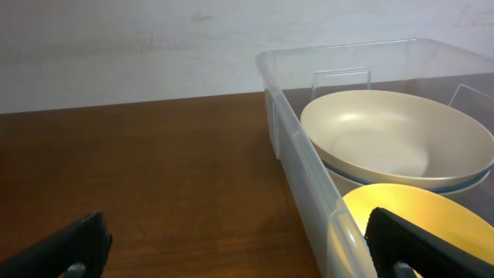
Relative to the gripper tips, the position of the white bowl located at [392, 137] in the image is higher.
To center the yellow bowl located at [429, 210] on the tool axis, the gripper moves 16cm right and 9cm down.
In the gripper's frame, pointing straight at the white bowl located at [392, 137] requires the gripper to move down.
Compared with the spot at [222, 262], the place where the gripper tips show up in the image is higher.
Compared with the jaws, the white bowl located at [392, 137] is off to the right.
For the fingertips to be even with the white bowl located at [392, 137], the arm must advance 27cm.
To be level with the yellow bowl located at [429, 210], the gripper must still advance 11cm.
